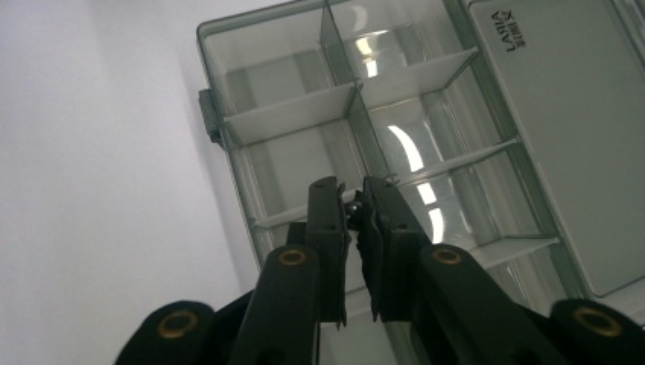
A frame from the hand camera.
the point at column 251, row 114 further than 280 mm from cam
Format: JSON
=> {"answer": false}
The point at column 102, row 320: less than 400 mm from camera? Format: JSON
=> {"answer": true}
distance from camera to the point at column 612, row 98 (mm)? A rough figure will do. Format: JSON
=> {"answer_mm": 204}
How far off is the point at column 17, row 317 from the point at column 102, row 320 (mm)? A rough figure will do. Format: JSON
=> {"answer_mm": 42}
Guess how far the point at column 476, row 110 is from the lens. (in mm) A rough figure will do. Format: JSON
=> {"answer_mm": 199}
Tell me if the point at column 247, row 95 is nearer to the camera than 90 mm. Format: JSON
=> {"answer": false}
